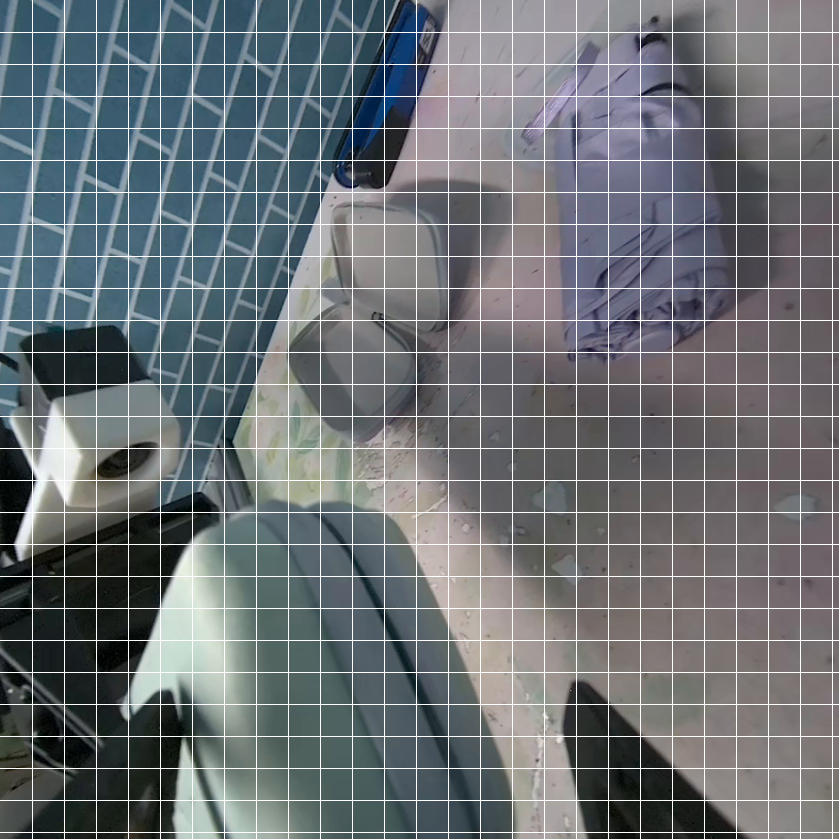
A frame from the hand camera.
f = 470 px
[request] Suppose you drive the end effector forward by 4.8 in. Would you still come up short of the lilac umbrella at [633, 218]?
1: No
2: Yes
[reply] 2: Yes
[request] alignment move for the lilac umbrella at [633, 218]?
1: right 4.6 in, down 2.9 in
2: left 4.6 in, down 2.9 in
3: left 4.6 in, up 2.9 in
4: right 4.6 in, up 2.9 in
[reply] 4: right 4.6 in, up 2.9 in
